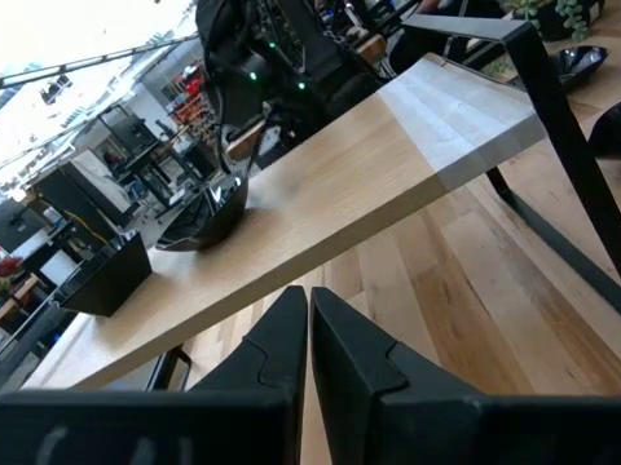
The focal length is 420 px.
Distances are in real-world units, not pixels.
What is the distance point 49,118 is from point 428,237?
3.512 m

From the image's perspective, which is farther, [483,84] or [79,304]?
[79,304]

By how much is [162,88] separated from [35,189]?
1271mm

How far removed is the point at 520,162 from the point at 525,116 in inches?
10.87

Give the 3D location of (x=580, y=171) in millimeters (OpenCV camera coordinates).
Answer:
(116, -27, 191)

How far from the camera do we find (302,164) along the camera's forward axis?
0.341m

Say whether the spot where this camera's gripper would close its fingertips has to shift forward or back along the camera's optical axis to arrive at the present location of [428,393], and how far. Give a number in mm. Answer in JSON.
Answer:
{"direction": "back", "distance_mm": 51}

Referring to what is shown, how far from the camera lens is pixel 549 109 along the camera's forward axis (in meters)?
0.179

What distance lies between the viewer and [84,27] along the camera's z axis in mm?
3012

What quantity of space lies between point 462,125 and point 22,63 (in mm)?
3668

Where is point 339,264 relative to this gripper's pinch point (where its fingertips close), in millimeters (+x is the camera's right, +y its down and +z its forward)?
(33, 18, 394)

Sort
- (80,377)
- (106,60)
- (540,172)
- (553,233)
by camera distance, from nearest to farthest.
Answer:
(80,377), (553,233), (540,172), (106,60)

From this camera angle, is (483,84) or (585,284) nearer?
(483,84)

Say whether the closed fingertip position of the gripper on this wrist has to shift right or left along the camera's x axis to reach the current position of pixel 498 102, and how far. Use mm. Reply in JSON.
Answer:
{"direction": "right", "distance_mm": 93}

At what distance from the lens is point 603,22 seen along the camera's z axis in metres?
0.593

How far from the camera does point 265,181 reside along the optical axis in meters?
0.367

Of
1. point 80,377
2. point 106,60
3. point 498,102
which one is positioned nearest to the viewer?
point 498,102

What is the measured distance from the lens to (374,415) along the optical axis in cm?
6.1

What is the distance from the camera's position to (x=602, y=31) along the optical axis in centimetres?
57.2

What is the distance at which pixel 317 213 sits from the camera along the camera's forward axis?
0.245 metres

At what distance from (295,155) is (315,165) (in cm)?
6.2

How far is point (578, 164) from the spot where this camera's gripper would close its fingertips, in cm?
14.8

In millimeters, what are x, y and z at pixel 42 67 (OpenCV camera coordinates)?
(-2006, -1235, 2955)

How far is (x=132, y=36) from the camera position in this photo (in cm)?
314.6

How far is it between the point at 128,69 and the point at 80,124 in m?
0.579

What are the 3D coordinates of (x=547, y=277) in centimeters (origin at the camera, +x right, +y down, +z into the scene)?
(16.9, 3.2, 31.3)

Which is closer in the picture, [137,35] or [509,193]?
[509,193]
